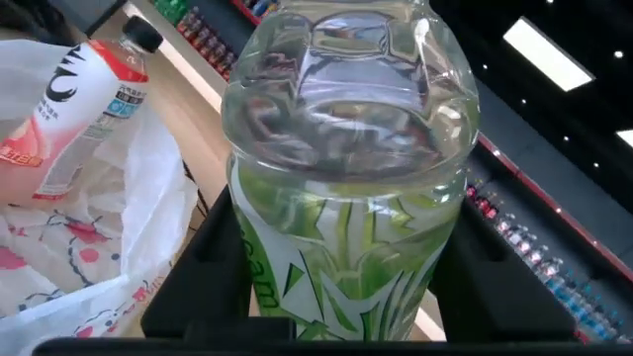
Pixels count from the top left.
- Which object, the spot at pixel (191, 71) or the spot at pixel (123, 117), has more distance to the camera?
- the spot at pixel (191, 71)
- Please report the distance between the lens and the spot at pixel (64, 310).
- 240 millimetres
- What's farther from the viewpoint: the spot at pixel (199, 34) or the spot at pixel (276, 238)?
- the spot at pixel (199, 34)
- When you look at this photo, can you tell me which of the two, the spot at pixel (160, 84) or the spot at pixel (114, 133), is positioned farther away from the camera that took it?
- the spot at pixel (160, 84)
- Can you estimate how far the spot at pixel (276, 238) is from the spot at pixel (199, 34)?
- 1939 millimetres
